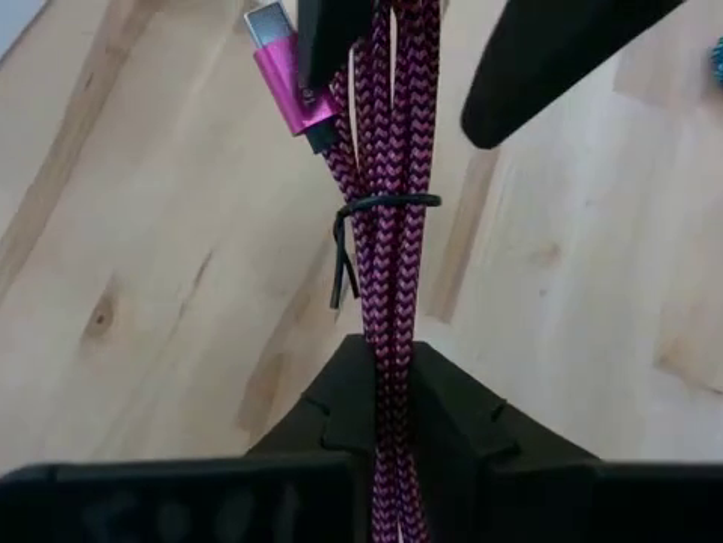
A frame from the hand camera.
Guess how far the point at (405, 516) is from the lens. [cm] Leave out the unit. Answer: 9.8
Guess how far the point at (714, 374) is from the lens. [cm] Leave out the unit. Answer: 20.9
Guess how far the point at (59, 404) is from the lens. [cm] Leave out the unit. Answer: 17.2
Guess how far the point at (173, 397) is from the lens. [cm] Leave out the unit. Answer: 17.8
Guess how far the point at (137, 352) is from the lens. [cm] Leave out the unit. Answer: 18.0
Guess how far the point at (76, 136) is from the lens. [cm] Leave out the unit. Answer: 19.6
